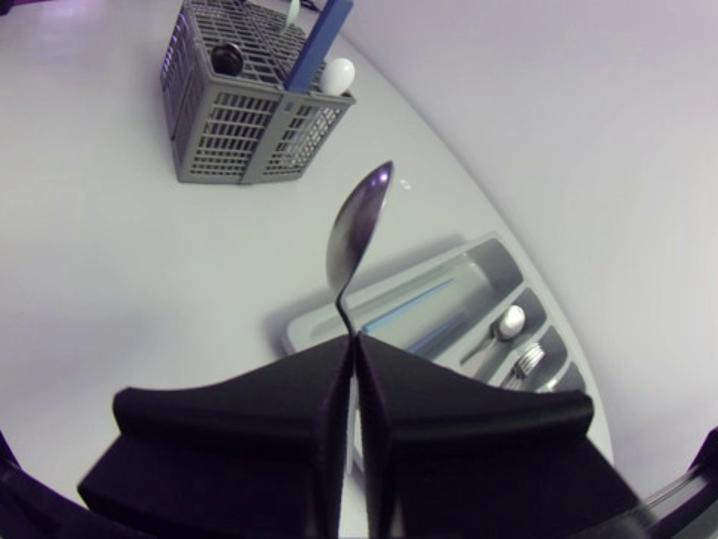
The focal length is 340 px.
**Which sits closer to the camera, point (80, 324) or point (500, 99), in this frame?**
Point (80, 324)

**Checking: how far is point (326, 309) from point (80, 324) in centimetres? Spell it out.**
Nineteen centimetres

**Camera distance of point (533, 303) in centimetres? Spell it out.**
Forty-four centimetres

